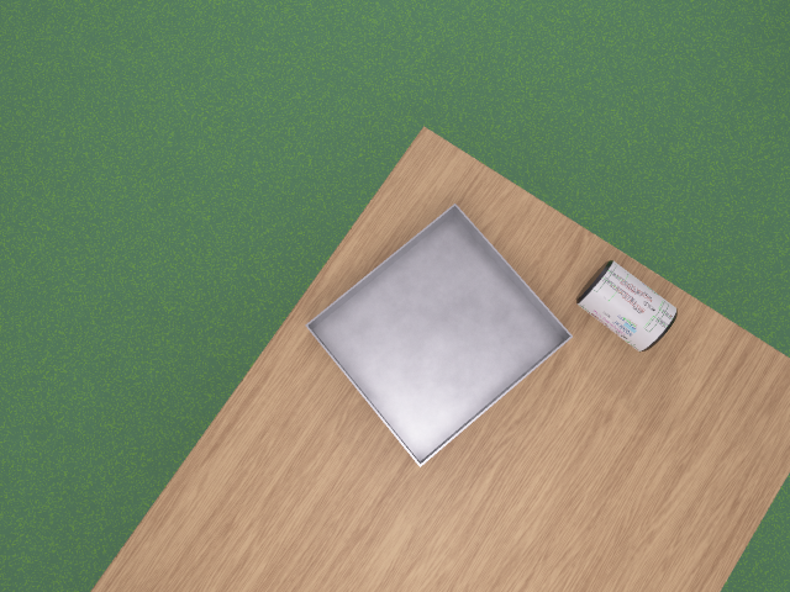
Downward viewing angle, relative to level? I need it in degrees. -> 80
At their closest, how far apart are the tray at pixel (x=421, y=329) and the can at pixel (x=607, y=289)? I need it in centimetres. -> 3.7
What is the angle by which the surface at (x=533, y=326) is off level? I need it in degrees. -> 0
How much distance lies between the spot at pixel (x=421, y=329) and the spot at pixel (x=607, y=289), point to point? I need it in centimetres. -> 25.1
